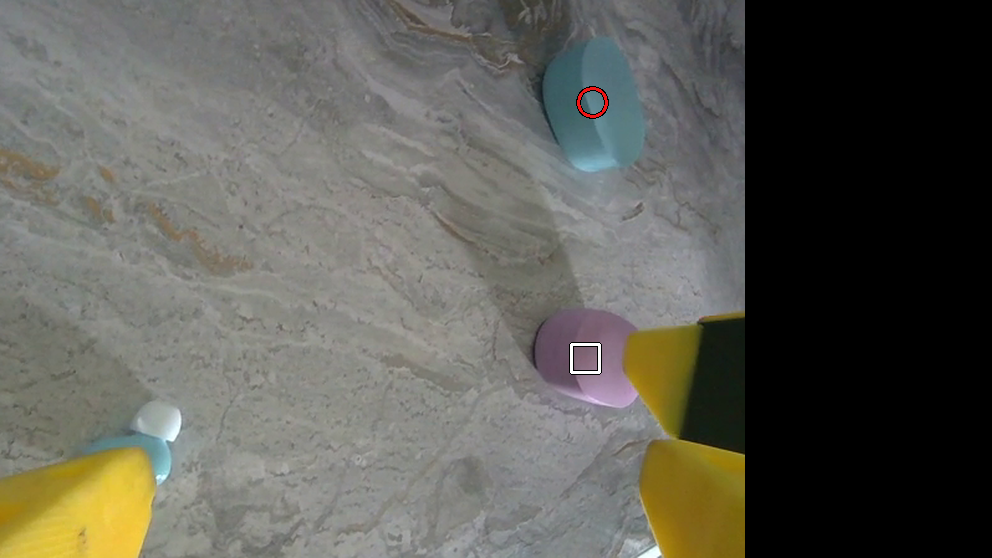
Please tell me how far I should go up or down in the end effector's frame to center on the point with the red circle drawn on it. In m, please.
0.053 m up.
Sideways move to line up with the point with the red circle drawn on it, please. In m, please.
It's 0.085 m to the right.
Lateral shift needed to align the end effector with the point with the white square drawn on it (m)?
0.083 m to the right, approximately.
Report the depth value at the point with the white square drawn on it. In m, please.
Somewhere near 0.207 m.
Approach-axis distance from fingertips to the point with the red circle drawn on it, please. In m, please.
The point with the red circle drawn on it is 0.153 m ahead.
